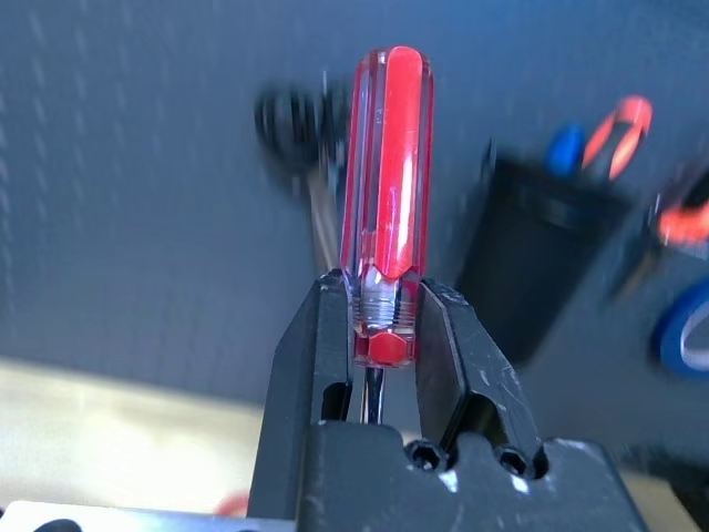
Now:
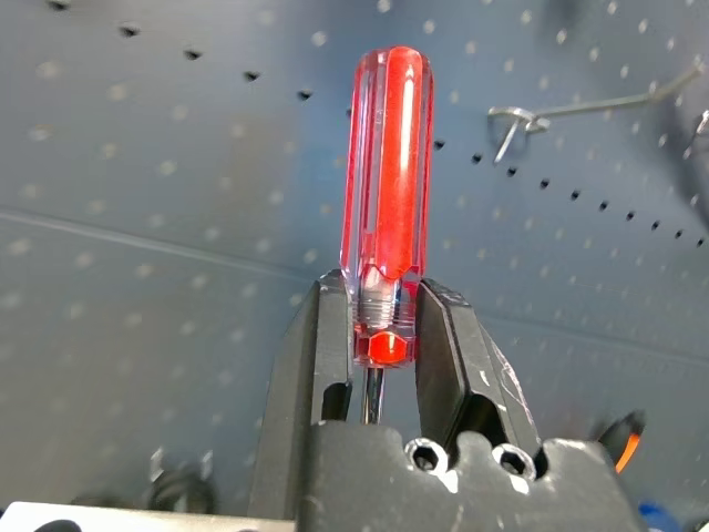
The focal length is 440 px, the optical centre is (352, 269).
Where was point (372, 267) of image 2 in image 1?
moved
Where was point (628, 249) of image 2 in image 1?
out of view
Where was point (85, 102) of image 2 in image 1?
out of view
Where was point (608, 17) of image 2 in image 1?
out of view
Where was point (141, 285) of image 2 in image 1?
out of view
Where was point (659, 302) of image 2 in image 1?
out of view
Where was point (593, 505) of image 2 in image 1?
on the gripper
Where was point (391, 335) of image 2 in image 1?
moved
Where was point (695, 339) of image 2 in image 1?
out of view
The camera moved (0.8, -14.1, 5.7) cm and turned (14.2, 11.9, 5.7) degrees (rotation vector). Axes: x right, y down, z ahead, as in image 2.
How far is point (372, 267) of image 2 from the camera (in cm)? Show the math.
Match in image 1: it moved, so can't triangulate
Depth ≈ 11.9 cm
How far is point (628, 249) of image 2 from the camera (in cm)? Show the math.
Match in image 1: out of view, so can't triangulate
Depth ≈ 28.6 cm
